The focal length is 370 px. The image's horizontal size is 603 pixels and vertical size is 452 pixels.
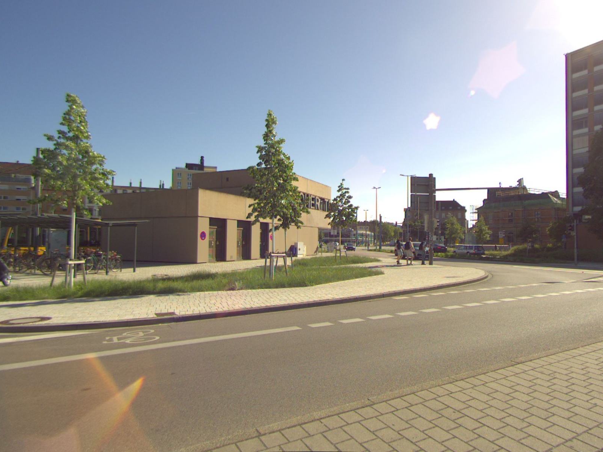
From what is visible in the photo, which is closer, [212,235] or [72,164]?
[72,164]

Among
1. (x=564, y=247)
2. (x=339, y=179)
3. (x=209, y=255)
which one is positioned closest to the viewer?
(x=209, y=255)

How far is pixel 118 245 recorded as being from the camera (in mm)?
26462

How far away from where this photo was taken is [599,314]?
22.4ft

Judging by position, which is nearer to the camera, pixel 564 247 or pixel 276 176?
pixel 276 176

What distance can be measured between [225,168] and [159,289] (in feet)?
78.6

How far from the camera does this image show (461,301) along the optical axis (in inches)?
340

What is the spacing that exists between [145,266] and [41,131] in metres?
10.4

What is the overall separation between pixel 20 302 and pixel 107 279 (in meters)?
3.78

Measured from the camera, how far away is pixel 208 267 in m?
20.4

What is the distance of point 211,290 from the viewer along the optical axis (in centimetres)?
1086

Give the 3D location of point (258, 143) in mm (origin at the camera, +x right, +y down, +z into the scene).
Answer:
(-1595, -2943, 13883)

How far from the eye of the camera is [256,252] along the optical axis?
2948cm

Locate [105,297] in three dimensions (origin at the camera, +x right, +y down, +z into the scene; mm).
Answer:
(-5041, 1777, 9754)

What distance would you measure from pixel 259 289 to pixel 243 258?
15099 mm

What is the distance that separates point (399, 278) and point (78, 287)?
10266 mm

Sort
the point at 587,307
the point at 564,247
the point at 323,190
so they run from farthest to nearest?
the point at 564,247
the point at 323,190
the point at 587,307

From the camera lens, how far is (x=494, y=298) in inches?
358

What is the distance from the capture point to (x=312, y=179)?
39194mm

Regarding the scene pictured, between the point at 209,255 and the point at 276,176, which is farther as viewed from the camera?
the point at 209,255

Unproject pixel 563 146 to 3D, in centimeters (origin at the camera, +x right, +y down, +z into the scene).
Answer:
(5217, -1515, 7206)

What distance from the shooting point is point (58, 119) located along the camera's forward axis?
452 inches

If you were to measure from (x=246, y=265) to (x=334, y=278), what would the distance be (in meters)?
9.46
